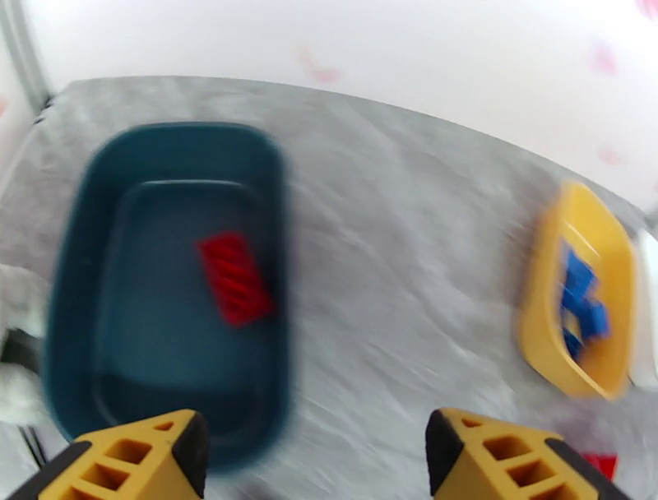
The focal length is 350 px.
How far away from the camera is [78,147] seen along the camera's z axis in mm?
292

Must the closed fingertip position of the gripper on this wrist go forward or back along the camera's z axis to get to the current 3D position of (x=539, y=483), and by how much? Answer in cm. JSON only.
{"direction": "back", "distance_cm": 4.5}

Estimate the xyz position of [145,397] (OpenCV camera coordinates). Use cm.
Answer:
(-12.8, 10.3, 21.4)

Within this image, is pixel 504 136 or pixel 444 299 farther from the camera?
pixel 504 136

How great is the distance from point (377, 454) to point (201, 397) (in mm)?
140

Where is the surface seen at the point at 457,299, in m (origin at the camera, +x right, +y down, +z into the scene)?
(0.127, 0.038, 0.298)

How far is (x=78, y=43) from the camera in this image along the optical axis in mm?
279

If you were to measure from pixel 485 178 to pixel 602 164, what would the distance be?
28.6 cm

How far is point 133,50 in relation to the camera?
31.1cm

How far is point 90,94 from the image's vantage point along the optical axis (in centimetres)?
32.5

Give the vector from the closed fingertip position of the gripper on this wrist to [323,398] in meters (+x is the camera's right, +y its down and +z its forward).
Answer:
(0.001, 0.056, 0.153)

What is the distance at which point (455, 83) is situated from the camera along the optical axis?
13.68 inches

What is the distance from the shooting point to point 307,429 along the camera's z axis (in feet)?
0.759

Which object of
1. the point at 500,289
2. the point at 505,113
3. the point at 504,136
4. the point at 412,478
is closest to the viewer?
the point at 412,478

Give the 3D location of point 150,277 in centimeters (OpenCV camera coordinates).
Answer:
(-13.5, 1.6, 25.2)

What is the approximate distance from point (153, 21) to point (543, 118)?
1.658ft

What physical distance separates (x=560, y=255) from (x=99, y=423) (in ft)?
1.347

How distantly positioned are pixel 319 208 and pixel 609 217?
0.380m

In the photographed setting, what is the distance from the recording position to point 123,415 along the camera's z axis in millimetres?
204

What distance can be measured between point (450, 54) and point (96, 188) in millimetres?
375

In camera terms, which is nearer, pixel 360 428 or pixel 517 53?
pixel 360 428

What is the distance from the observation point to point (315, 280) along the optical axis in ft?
0.922

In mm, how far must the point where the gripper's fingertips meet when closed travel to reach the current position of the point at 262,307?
164

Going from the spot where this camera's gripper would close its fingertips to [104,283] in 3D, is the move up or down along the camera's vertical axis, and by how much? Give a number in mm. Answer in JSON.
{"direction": "up", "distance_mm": 28}

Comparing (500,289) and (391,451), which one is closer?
(391,451)

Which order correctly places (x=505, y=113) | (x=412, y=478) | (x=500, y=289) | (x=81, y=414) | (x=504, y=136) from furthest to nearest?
(x=504, y=136) → (x=505, y=113) → (x=500, y=289) → (x=412, y=478) → (x=81, y=414)

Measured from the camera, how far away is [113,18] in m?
0.262
